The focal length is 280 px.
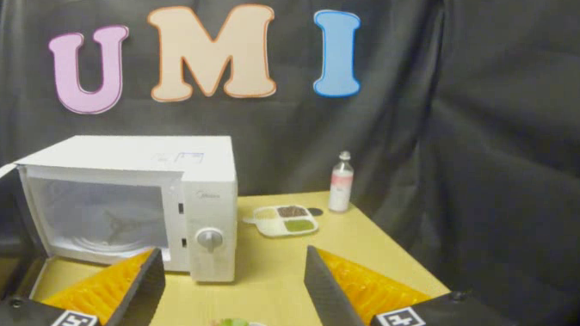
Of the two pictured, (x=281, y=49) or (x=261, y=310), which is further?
(x=281, y=49)

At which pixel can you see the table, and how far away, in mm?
[285, 288], 477 mm

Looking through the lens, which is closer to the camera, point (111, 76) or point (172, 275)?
point (172, 275)

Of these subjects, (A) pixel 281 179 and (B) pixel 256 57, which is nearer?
(B) pixel 256 57

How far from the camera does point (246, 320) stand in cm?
38.5

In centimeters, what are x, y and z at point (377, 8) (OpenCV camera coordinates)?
(32.3, -55.9, 74.0)

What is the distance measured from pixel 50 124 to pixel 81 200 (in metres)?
0.382

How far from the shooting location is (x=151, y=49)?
0.649 metres

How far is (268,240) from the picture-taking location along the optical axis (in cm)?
63.8

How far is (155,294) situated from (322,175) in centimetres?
81.7

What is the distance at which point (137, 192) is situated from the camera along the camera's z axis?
569 mm

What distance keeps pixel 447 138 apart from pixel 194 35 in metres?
0.912

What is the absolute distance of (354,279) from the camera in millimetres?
117

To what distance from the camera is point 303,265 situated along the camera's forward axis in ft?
1.817

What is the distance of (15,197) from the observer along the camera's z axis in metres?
0.282

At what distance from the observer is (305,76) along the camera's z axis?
78.5 centimetres

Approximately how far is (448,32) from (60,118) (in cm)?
135.4

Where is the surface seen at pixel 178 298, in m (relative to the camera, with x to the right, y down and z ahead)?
(-0.181, 0.284, 0.405)
